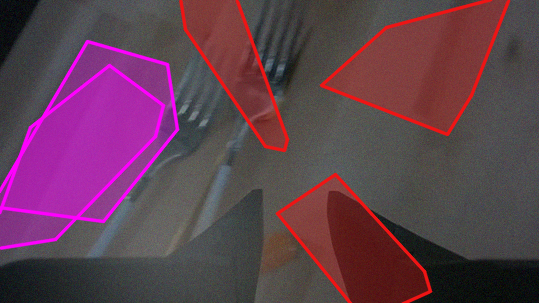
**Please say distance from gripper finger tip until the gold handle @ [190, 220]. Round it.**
3 inches

